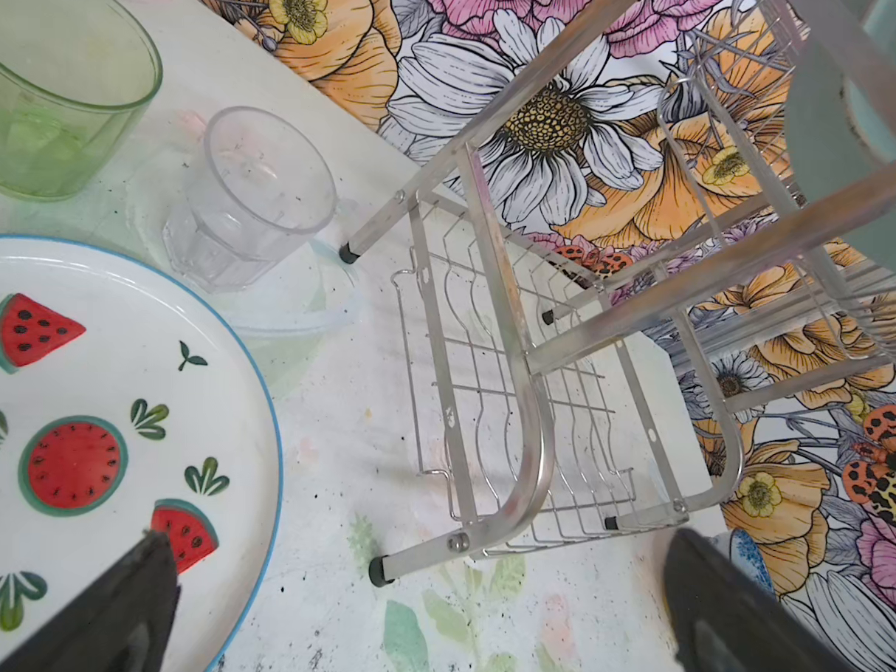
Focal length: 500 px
**Pushed sideways the long way to the frame's border, which border does the watermelon-patterned plate at [1, 404] hit, left or right?
A. right
B. left**
A.

**If the gripper visits the green cup and then comes home, is the outward part of the trip rightward as seen from the wrist camera?
A. yes
B. no**
B.

**In the camera image, if the gripper moves a little to the right, is it moving toward or away from the green cup?
A. toward
B. away from**
B.

